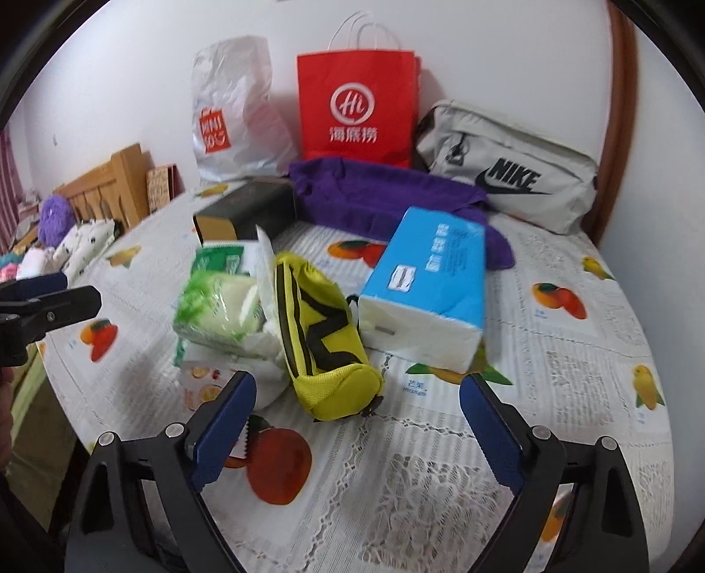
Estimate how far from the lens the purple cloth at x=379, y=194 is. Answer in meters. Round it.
Approx. 0.44 meters.
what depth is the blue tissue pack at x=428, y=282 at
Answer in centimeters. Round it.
Approx. 19 centimeters.
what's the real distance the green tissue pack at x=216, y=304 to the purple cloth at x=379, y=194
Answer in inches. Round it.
Approx. 14 inches.
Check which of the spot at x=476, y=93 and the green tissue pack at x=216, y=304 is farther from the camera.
The spot at x=476, y=93.
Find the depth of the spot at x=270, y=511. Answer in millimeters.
Approx. 121 millimeters.
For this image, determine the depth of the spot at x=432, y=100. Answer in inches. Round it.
Approx. 18 inches.
